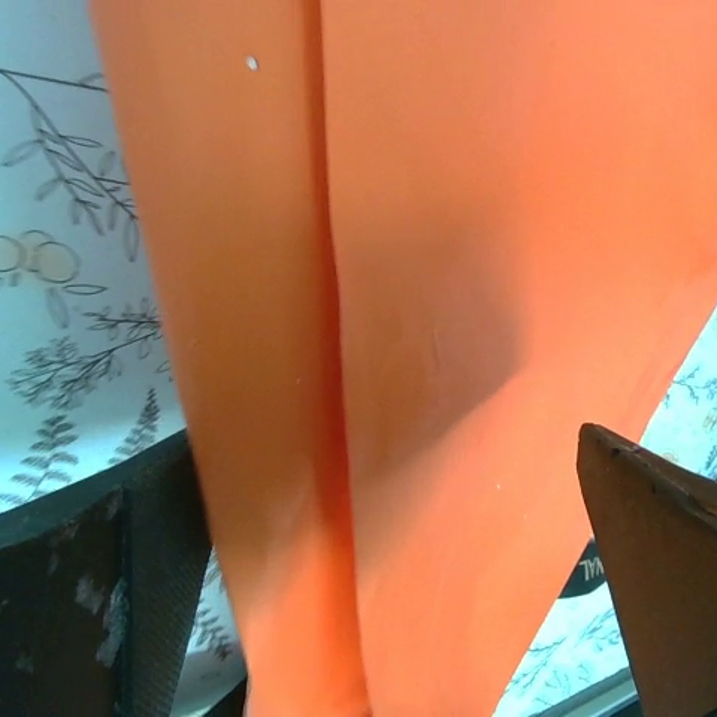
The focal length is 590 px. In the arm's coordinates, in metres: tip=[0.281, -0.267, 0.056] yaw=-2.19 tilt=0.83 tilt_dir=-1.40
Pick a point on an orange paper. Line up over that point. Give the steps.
Orange paper: pixel (537, 185)
Going straight down, the gripper lands at: (363, 411)
Offset right in the picture ≈ 0.056 m
Offset up in the picture ≈ 0.059 m
Picture right, in the arm's axes = (cos(yaw), sin(yaw)) = (cos(-2.19), sin(-2.19)) = (-0.580, -0.814)
Picture up, in the arm's axes = (-sin(yaw), cos(yaw)) = (0.814, -0.580)
Move = offset right × picture right + offset up × picture up = 0.056 × (-0.580, -0.814) + 0.059 × (0.814, -0.580) = (0.016, -0.080) m
Goal = tip + move = (0.281, -0.267) + (0.016, -0.080) = (0.297, -0.347) m
Distance to move = √(0.016² + (-0.080)²) = 0.082 m
Lined up already (within 0.02 m)? 0.082 ≥ 0.02, so no
